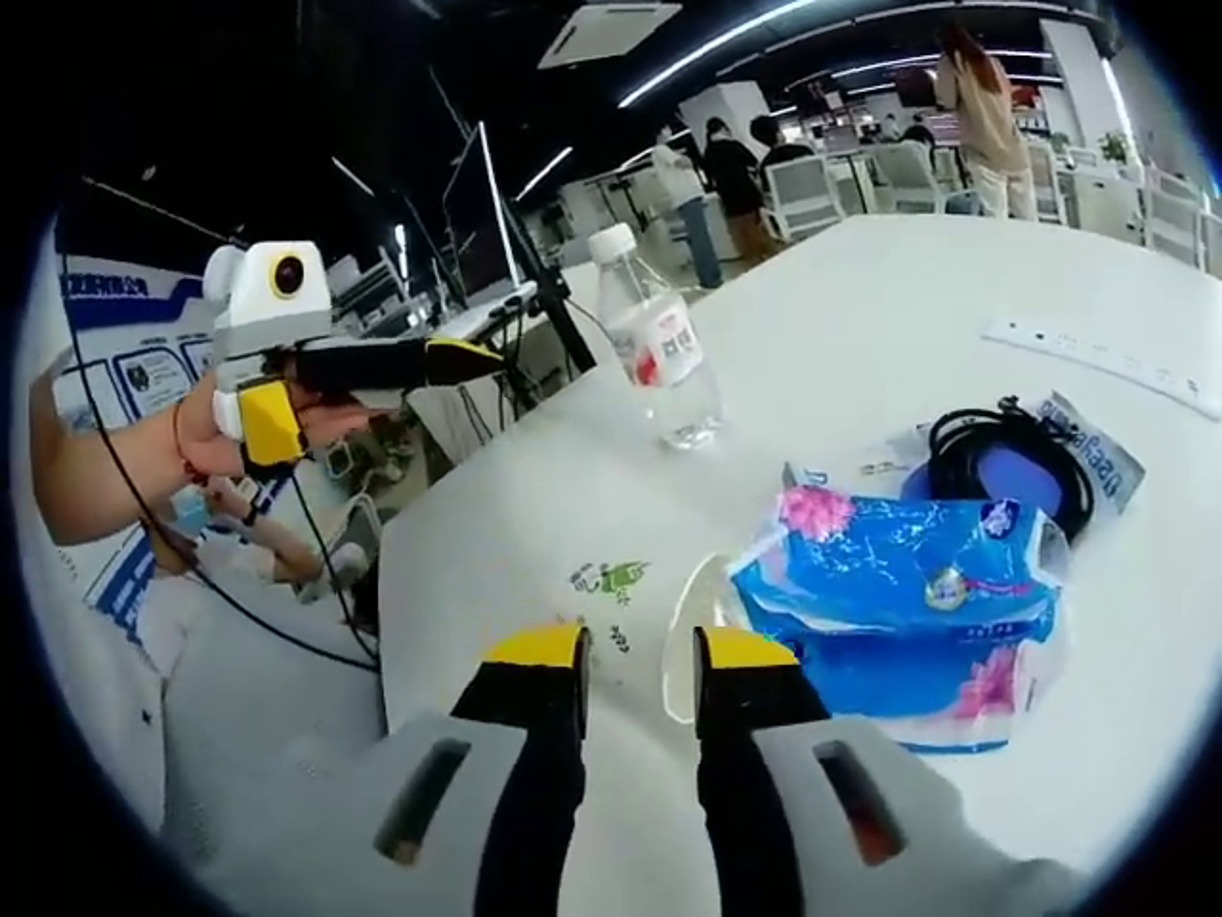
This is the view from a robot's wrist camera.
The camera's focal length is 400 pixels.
Which way, leftward or rightward in the camera's view, must the bottle near (642, 310) be slid to knock into the blue tissue pack?
Rightward
To swap the places of the blue tissue pack and the bottle near (642, 310), which way in the image must the bottle near (642, 310) move, left or right?
Right
Of the blue tissue pack and the bottle near (642, 310), is the bottle near (642, 310) the one that isn't nearer the camera?
Yes
Is `depth(the bottle near (642, 310)) - depth(the blue tissue pack)` negative or positive?
Positive
